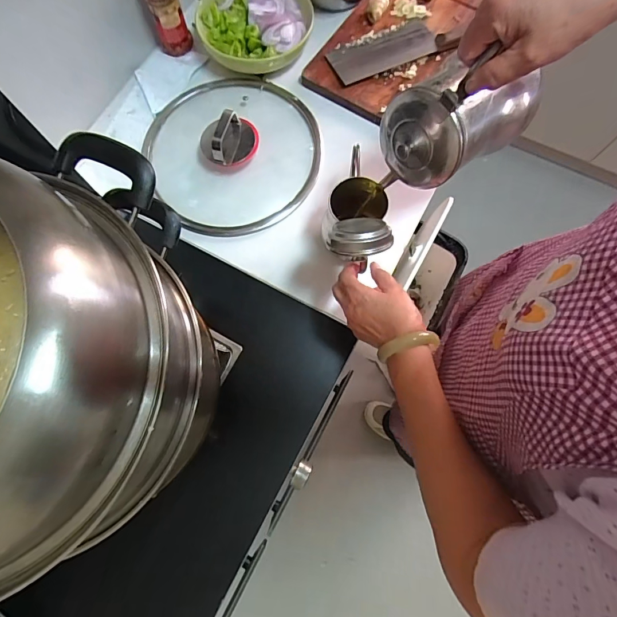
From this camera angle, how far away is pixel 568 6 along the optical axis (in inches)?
11.03

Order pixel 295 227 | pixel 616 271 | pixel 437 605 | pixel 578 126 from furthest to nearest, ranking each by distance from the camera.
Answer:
pixel 578 126
pixel 437 605
pixel 295 227
pixel 616 271

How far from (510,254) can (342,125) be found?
362 mm

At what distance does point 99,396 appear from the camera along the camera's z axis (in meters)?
0.27

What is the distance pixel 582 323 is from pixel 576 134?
5.227 feet

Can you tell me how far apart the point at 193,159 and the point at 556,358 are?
2.094ft

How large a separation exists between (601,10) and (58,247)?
412 mm

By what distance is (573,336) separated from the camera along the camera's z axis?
0.759 ft

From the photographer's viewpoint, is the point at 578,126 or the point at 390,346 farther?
the point at 578,126

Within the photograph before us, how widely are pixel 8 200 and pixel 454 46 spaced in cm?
74.4

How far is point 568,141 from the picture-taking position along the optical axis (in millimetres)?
1465

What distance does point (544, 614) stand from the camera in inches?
8.33

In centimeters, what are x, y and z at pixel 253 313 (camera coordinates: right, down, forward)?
(-8.3, 0.7, 56.8)

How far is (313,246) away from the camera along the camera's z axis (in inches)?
24.18

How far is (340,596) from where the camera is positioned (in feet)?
3.96

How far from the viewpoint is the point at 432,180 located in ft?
1.36

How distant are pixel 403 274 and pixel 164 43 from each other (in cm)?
59.5

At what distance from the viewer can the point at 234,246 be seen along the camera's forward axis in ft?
2.00

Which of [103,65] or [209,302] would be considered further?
[103,65]

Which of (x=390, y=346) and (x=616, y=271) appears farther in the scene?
(x=390, y=346)

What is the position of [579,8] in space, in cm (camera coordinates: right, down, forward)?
(19.1, -21.3, 27.8)

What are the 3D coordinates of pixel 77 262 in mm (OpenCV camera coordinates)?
(-162, -32, 262)

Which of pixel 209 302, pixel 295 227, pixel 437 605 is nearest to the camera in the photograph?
pixel 209 302
